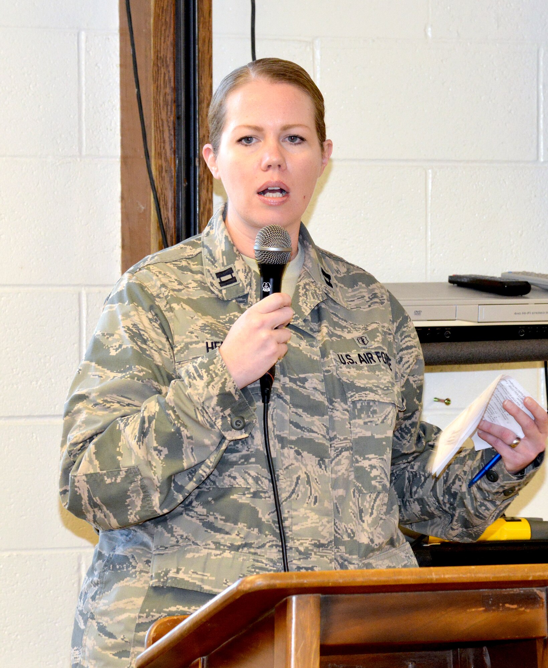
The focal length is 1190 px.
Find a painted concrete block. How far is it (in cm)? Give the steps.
Pixel: (429, 99)
Edge pixels: (320, 89), (535, 107)
Size in pixels = sqrt((535 - 320)^2 + (107 - 89)^2) = 216 px
True size: about 39.7 cm
Distance = focal length * true size / size in pixels = 1190 * 39.7 / 216 = 218.7 cm
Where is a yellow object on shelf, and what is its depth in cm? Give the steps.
Pixel: (500, 530)
Edge pixels: (428, 541), (530, 526)
Size in pixels = sqrt((530 - 428)^2 + (541 - 526)^2) = 103 px
True size: about 17.0 cm
Distance = focal length * true size / size in pixels = 1190 * 17.0 / 103 = 196.4 cm
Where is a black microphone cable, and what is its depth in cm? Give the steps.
Pixel: (273, 481)
Edge pixels: (262, 392), (286, 571)
Size in pixels = sqrt((286 - 262)^2 + (571 - 392)^2) = 181 px
True size: about 22.1 cm
Distance = focal length * true size / size in pixels = 1190 * 22.1 / 181 = 145.3 cm
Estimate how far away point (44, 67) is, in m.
2.072
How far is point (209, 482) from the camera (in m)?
1.484
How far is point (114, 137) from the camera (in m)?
2.111
